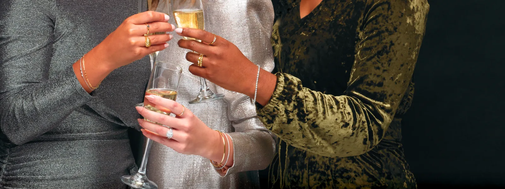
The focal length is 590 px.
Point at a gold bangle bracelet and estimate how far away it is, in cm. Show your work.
Position in the image: (223, 152)
Edges: (218, 166), (222, 133)
Span in the image = √((222 − 218)² + (166 − 133)²) = 33 px
Real span ≈ 5.7 cm
Distance from the camera = focal length × real span / span in the image = 590 × 5.7 / 33 = 101.9 cm
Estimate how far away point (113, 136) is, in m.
1.116
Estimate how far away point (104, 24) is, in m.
1.091
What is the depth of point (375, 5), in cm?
91.6
